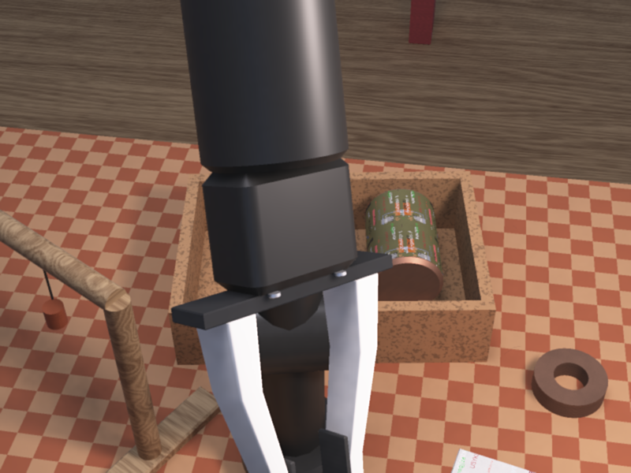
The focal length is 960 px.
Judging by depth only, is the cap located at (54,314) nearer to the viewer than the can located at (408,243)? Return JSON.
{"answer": true}

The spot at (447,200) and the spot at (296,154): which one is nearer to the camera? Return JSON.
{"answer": "spot at (296,154)"}

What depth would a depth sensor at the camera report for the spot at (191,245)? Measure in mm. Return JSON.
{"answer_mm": 953}

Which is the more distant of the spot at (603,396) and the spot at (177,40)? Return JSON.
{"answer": "spot at (177,40)"}

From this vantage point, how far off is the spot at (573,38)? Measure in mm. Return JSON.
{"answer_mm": 2749}

